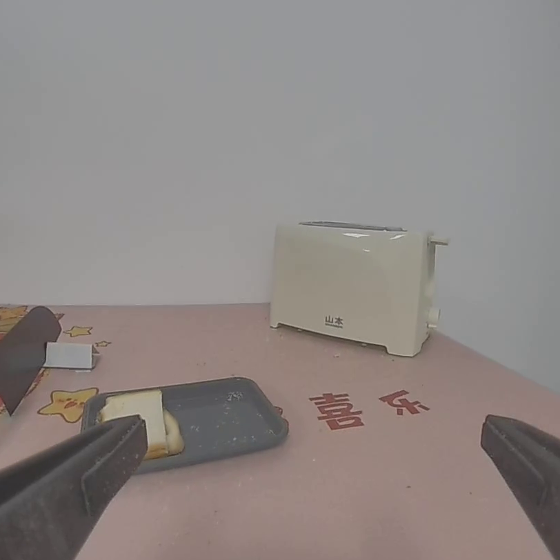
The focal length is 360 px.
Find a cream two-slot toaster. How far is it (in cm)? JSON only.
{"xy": [351, 282], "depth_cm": 46.6}
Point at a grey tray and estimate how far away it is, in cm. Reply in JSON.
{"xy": [227, 418], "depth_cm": 28.7}
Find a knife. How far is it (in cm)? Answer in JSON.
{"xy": [16, 359], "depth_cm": 26.5}
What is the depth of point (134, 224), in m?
0.574
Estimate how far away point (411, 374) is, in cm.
39.7
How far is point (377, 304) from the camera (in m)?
0.453
